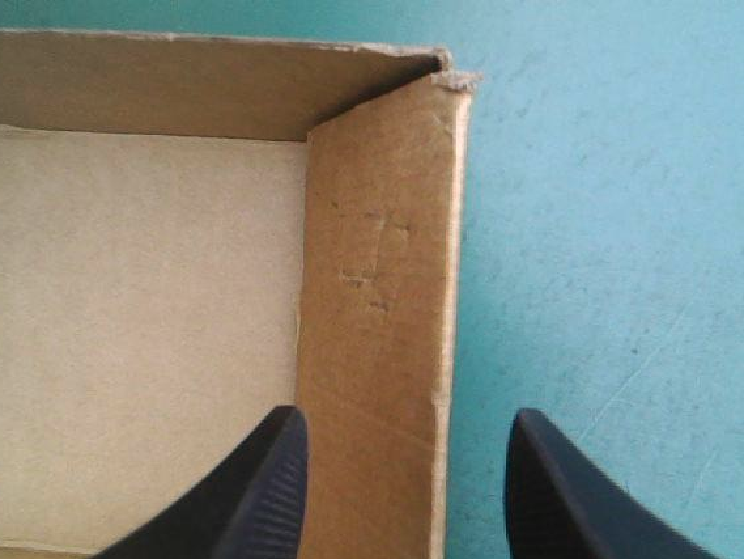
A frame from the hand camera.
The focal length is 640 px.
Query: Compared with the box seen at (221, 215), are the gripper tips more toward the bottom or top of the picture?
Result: Bottom
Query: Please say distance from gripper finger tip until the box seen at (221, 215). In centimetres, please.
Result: Approximately 15.6 centimetres
